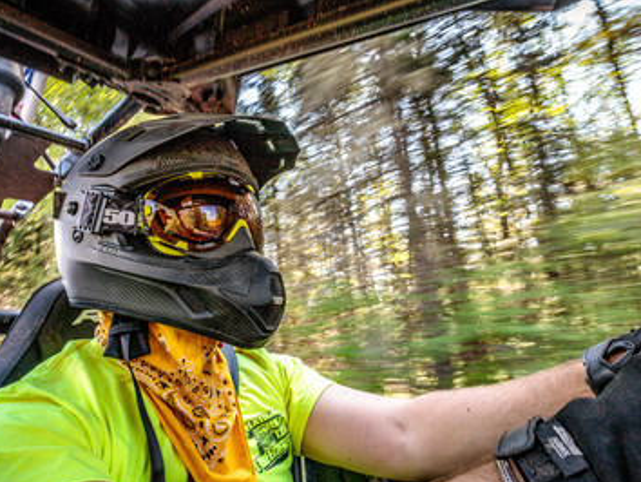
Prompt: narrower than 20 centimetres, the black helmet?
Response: No

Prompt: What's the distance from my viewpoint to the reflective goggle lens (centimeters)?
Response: Close to 75.9 centimetres.

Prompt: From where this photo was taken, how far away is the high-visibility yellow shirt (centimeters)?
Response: Looks like 60.8 centimetres.

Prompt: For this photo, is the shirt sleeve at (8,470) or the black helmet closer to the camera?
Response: It's the shirt sleeve.

